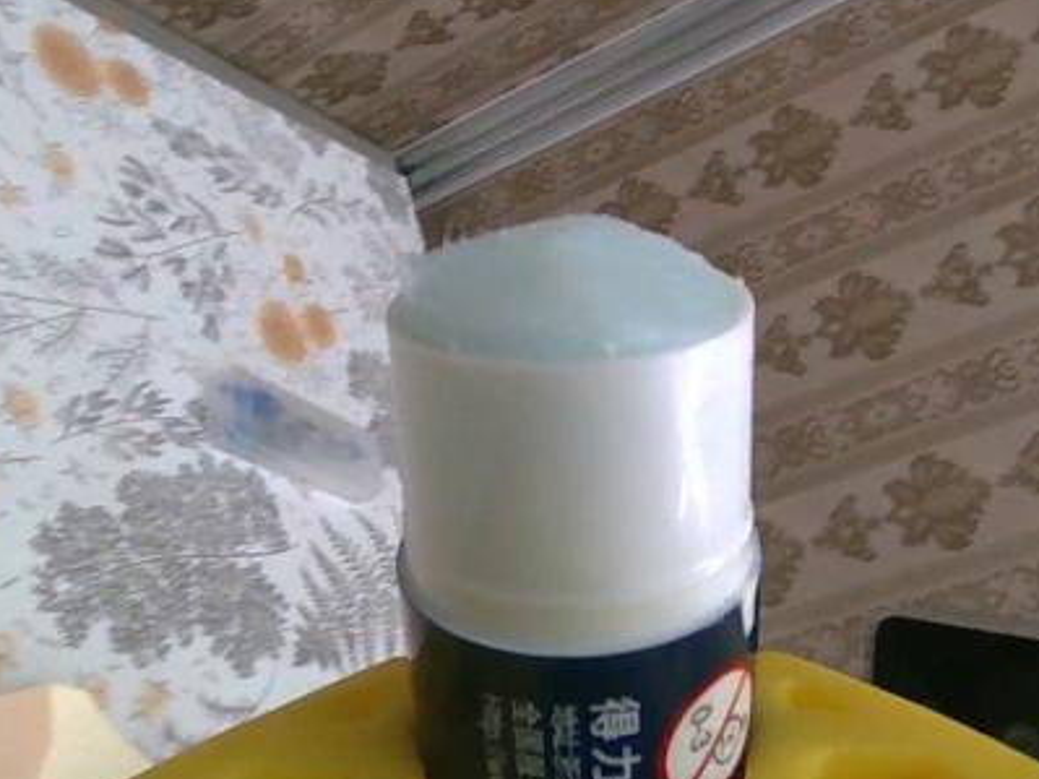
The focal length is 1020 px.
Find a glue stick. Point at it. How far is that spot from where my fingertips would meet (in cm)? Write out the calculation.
Where the fingertips would meet: at (585, 711), depth ≈ 9.4 cm
Glue stick: at (571, 353), depth ≈ 5.6 cm
Forward = object depth - fingertip depth = 5.6 - 9.4 = -3.8 cm
Right of the fingertips ≈ -0.2 cm
Down from the fingertips ≈ -3.4 cm
Straight-line distance = √(forward² + right² + down²) = √((-3.8)² + (-0.2)² + (-3.4)²) = 5.1 cm
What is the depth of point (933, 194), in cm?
73.1
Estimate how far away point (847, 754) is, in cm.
7.2
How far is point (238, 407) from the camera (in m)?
0.508
